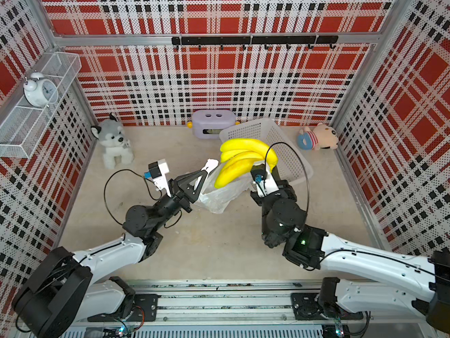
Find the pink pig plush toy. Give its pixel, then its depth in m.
(323, 136), 1.105 m
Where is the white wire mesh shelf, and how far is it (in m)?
(20, 132), 0.707 m
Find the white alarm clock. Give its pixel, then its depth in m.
(40, 91), 0.707 m
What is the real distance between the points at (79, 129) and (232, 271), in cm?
87.8
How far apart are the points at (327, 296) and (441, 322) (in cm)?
25.3
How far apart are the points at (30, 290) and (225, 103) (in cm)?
99.0
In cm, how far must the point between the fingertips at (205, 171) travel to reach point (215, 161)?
3.9
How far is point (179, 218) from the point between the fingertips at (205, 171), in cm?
15.1
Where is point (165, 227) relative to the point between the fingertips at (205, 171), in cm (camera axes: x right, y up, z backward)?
-11.1, -15.8, -4.1
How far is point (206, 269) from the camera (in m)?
0.832
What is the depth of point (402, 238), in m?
0.859
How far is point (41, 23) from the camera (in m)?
0.846
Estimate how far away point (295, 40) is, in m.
0.907
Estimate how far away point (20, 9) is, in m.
0.776
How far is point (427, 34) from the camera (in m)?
0.754
